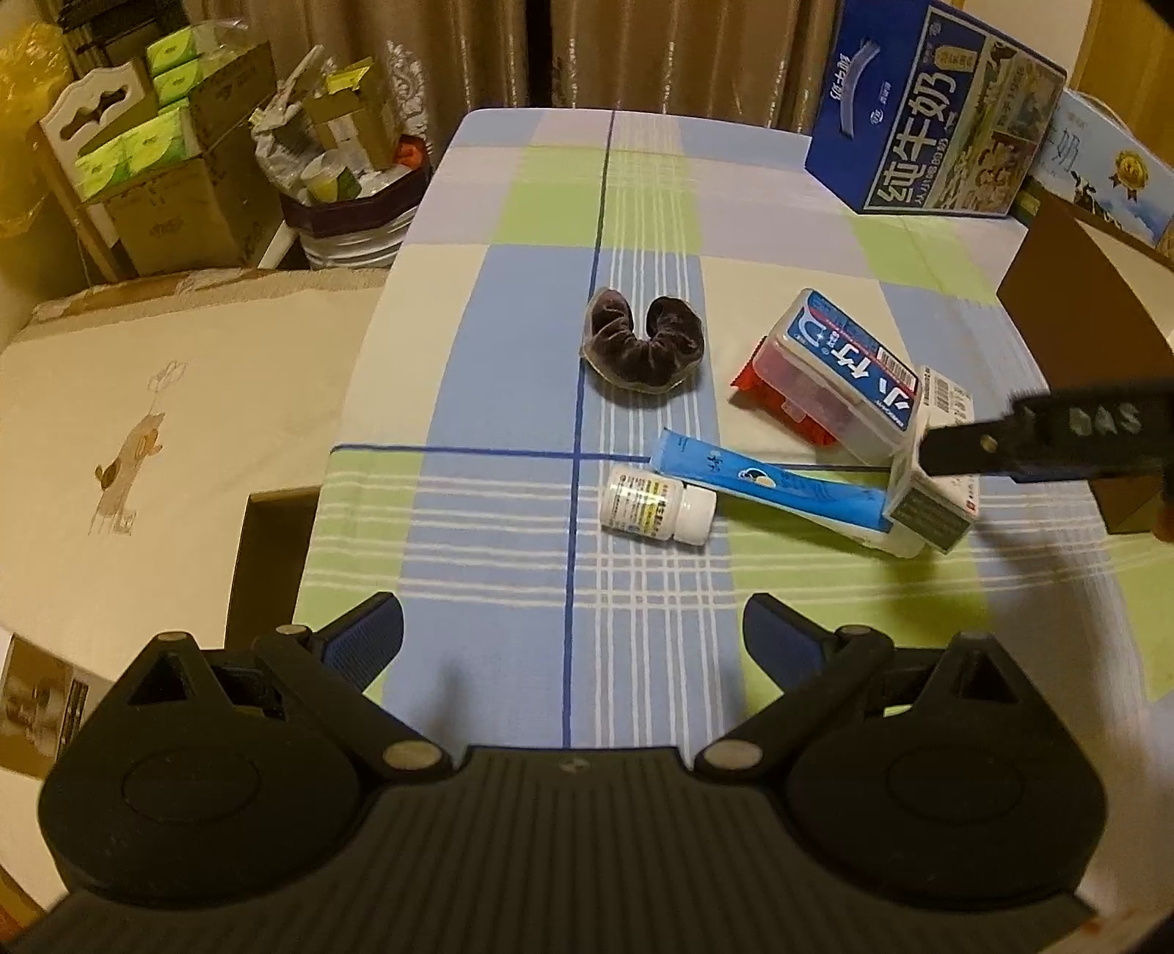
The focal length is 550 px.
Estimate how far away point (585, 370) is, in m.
0.294
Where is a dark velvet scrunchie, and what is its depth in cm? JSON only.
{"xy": [644, 347], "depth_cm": 25.8}
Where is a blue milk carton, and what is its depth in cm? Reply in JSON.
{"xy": [932, 118], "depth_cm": 32.4}
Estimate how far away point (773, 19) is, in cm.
94.0
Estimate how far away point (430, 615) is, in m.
0.218
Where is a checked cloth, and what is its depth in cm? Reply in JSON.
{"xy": [514, 412], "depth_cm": 27.8}
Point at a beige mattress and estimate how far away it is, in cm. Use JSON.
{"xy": [162, 412], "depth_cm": 62.8}
